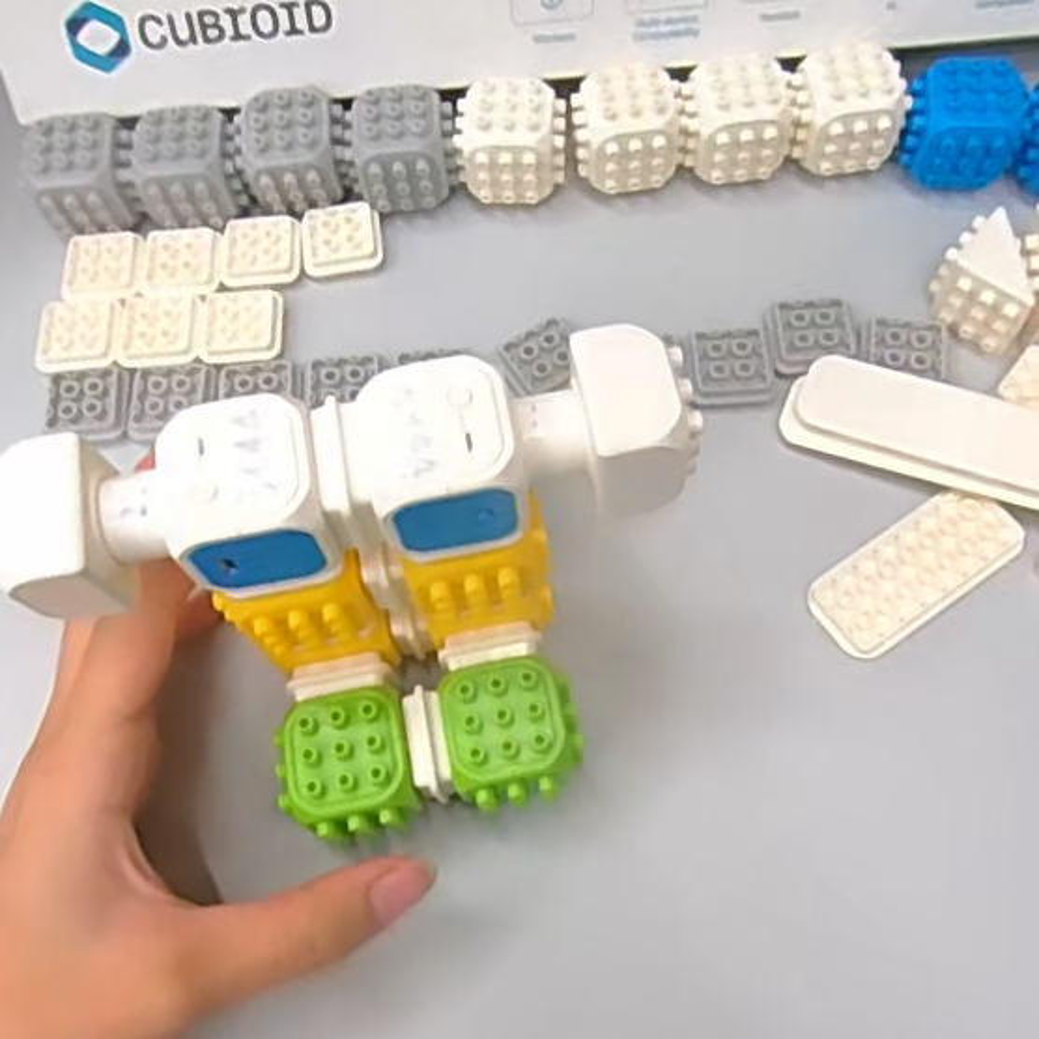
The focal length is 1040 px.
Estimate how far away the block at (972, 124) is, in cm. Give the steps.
Edges: (963, 56), (963, 191)
Physical span: about 4.6 cm
Span in the image = 191 - 56 = 135 px
Distance from the camera = focal length * physical span / span in the image = 1040 * 4.6 / 135 = 35.4 cm
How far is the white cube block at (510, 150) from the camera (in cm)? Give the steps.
Edges: (510, 79), (510, 205)
Physical span: about 4.4 cm
Span in the image = 205 - 79 = 126 px
Distance from the camera = focal length * physical span / span in the image = 1040 * 4.4 / 126 = 36.3 cm
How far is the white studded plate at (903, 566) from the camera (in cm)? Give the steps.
Edges: (827, 633), (1002, 507)
Physical span: about 6.4 cm
Span in the image = sqrt((1002 - 827)^2 + (633 - 507)^2) = 216 px
Distance from the camera = focal length * physical span / span in the image = 1040 * 6.4 / 216 = 30.8 cm
